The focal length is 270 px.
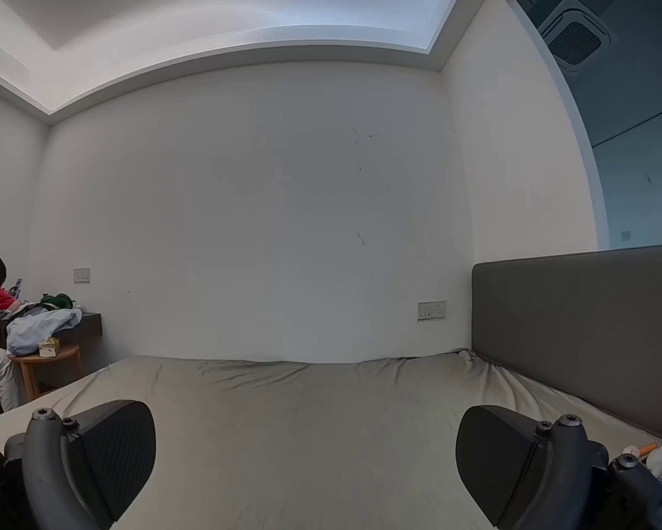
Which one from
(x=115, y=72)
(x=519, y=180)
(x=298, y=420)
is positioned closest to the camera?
(x=298, y=420)

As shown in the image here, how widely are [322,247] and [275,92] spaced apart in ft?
3.34

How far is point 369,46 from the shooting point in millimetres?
1330

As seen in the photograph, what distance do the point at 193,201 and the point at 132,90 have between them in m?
1.15

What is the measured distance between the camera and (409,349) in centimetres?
139.1

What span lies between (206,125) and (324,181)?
0.82m

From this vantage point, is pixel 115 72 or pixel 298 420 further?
pixel 115 72

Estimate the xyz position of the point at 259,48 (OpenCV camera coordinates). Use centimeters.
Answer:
(-41.1, -135.3, 128.0)

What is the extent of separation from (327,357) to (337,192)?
87.6cm

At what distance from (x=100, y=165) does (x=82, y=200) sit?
27.3cm

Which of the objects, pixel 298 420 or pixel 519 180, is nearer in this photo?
pixel 298 420

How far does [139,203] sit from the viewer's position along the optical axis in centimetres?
131.5

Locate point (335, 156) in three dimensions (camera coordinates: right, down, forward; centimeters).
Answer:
(2.9, -60.0, 141.8)

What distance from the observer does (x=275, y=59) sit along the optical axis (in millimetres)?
1396

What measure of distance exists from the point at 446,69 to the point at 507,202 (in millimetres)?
1074

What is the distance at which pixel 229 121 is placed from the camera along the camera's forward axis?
138.4cm

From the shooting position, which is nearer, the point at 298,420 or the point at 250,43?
the point at 298,420

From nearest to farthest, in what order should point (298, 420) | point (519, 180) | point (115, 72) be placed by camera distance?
point (298, 420), point (519, 180), point (115, 72)

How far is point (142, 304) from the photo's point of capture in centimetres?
128.7

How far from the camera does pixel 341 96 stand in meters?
1.45

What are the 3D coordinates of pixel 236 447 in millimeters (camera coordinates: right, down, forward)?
(-243, 486, 574)

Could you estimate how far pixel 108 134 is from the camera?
1.31m

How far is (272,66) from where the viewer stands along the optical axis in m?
1.42
